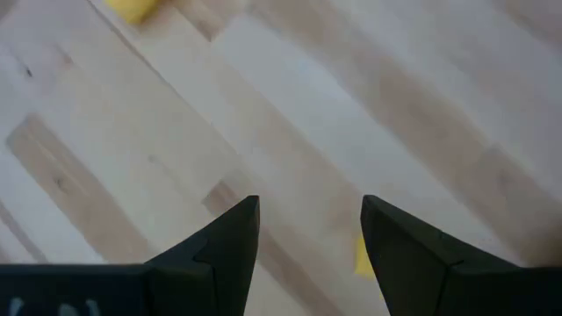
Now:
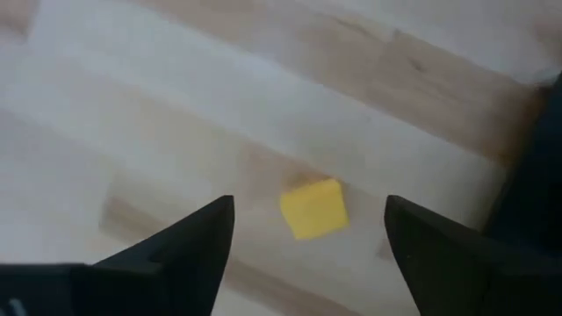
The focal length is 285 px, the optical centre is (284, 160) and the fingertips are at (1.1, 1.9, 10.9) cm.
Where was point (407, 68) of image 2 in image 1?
[495, 176]
